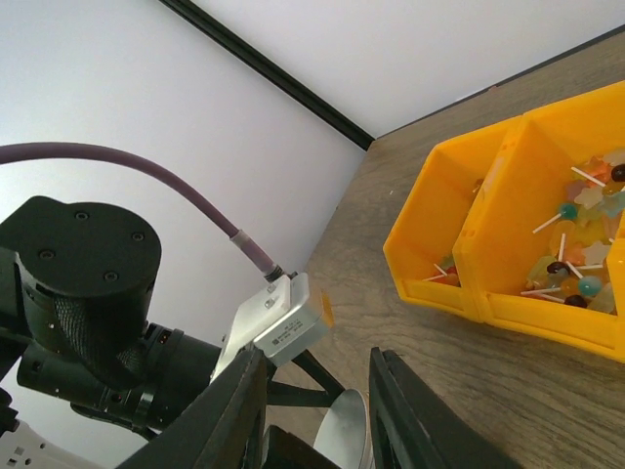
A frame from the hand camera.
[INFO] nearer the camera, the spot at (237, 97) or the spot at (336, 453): the spot at (336, 453)
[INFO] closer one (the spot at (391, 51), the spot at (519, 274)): the spot at (519, 274)
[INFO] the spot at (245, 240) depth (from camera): 9 inches
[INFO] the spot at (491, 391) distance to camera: 12 inches
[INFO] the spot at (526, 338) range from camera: 12 inches
